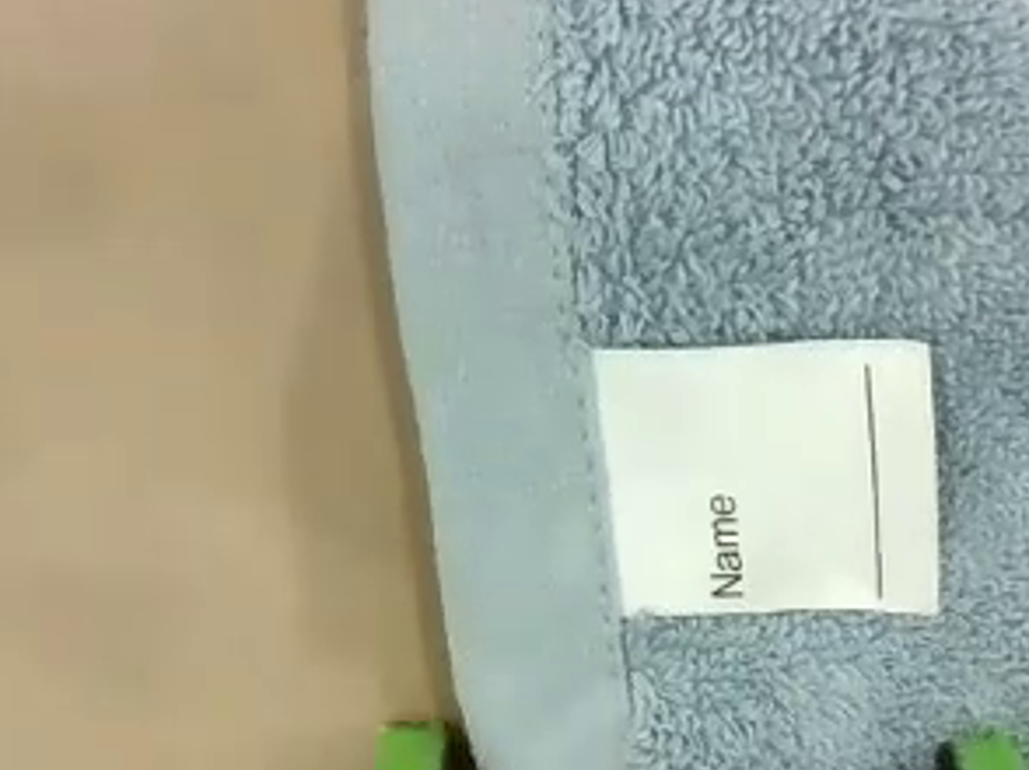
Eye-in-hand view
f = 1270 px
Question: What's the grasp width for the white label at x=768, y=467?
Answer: around 1.4 inches

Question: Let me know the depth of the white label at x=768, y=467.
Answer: around 5.2 inches

